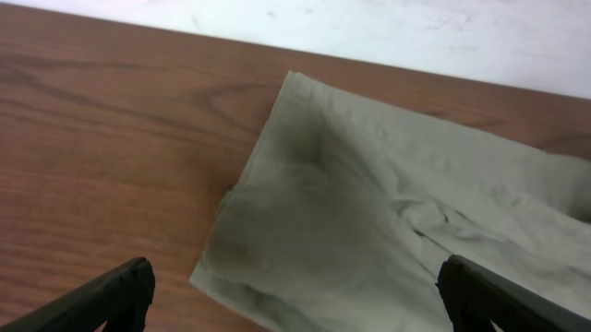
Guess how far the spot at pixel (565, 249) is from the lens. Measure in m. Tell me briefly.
The spot at pixel (565, 249) has a depth from the camera of 0.304 meters.

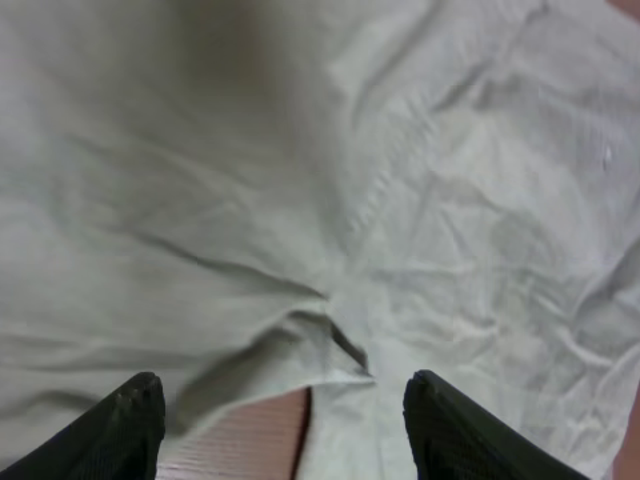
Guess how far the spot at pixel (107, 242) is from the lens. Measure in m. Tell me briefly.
The spot at pixel (107, 242) has a depth from the camera of 0.205 meters.

